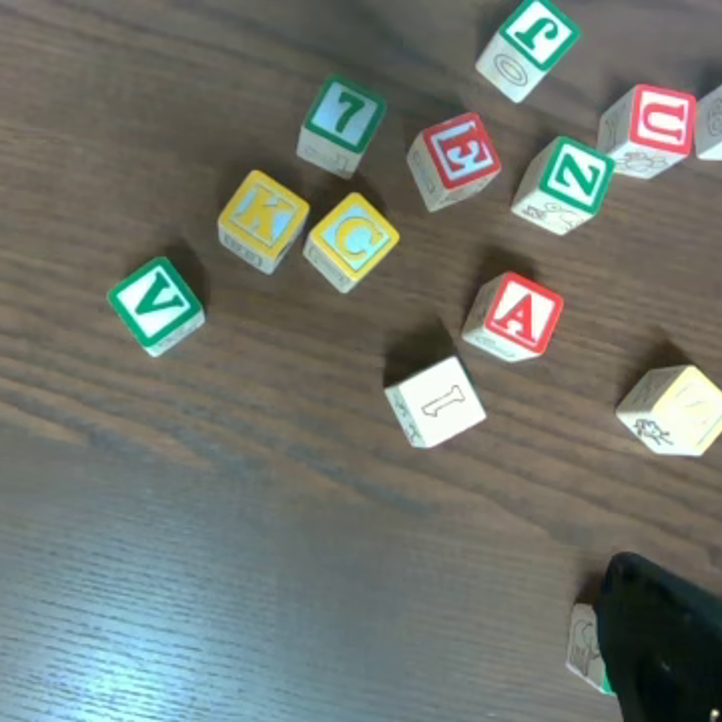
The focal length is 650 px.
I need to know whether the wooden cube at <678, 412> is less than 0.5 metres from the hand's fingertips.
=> yes
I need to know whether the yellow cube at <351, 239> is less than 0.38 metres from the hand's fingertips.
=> yes
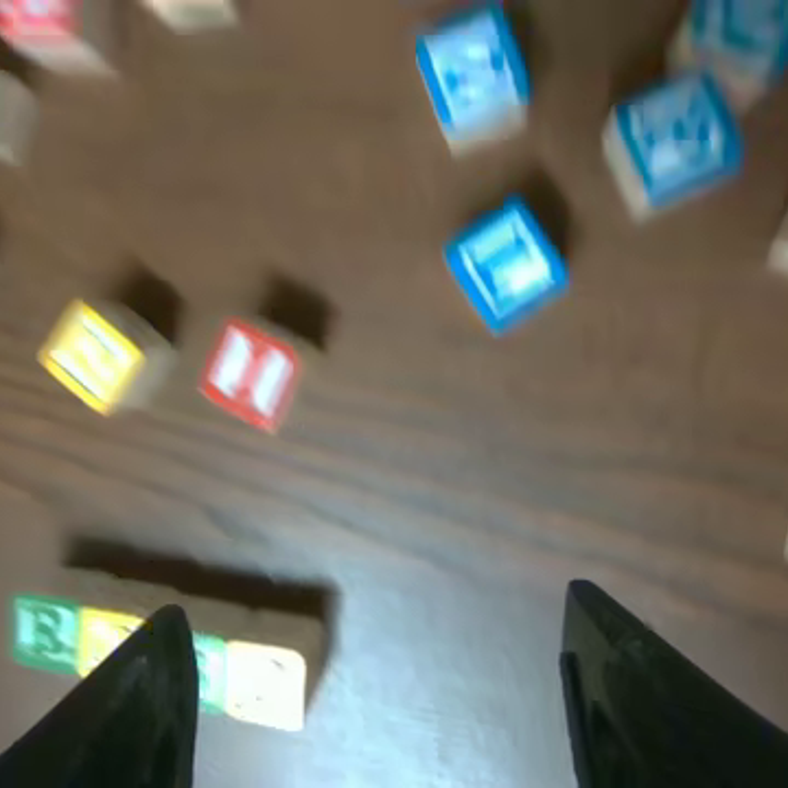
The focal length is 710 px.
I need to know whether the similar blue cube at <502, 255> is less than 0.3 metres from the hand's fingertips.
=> yes
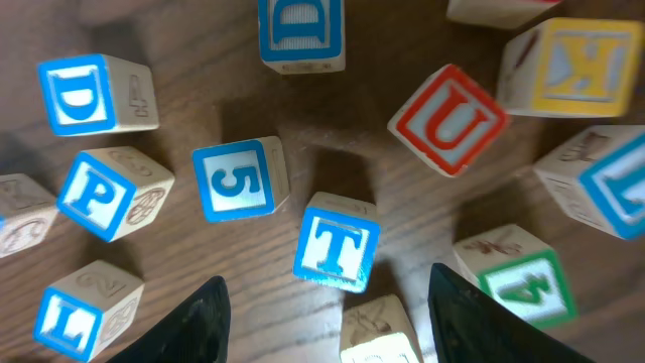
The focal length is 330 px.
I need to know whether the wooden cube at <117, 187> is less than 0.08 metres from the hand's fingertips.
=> no
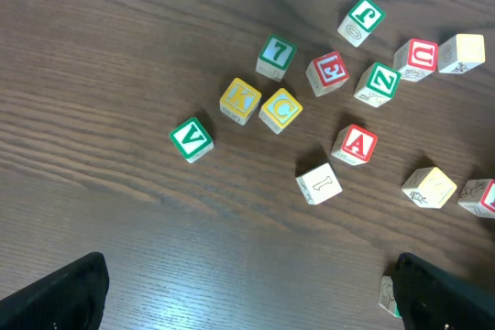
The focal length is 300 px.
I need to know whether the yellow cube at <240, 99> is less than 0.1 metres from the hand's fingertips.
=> no
